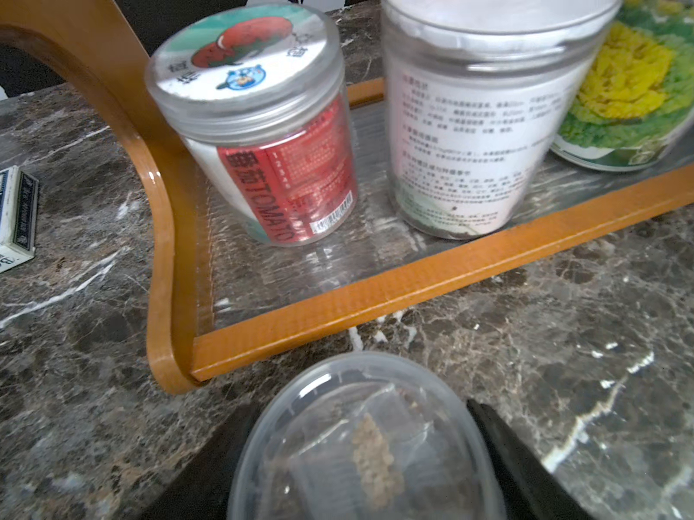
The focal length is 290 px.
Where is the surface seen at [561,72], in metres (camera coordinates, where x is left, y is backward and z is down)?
(-0.072, -0.091, -0.059)

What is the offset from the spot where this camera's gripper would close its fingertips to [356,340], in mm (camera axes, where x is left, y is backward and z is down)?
(1, -66, -7)

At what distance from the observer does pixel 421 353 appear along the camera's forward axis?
0.153m

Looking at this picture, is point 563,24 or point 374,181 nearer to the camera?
point 563,24

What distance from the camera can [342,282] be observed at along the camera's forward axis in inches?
6.99

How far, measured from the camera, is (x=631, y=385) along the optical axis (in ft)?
0.429

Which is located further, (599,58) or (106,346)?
(106,346)

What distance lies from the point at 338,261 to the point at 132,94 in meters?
0.142

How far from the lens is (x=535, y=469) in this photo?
64 mm

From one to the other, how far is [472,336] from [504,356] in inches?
0.68

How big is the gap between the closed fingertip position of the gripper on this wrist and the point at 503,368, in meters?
0.086

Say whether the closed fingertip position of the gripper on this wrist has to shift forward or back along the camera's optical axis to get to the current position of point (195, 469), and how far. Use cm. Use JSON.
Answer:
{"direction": "back", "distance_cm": 2.7}

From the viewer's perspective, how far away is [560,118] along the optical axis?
0.114 meters

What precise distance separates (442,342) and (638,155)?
0.155m

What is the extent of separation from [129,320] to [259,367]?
92 millimetres

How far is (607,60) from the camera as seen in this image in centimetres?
13.4

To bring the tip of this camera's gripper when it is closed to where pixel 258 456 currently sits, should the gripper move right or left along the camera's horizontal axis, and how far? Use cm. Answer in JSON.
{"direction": "left", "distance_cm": 3.1}

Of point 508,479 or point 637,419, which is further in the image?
point 637,419

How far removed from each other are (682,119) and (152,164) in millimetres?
284

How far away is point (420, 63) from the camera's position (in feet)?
0.327

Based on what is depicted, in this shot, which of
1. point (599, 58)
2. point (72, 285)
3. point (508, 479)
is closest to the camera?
point (508, 479)

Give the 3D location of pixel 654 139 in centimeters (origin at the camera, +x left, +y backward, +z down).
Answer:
(-17.1, -14.9, -6.3)

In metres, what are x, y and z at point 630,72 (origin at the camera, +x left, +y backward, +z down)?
(-0.138, -0.131, -0.086)

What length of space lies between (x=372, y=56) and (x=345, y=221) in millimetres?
211

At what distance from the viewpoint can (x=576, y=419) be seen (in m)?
0.128

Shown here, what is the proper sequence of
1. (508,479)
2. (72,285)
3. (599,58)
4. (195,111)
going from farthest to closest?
(72,285) → (599,58) → (195,111) → (508,479)

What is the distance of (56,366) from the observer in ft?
0.595
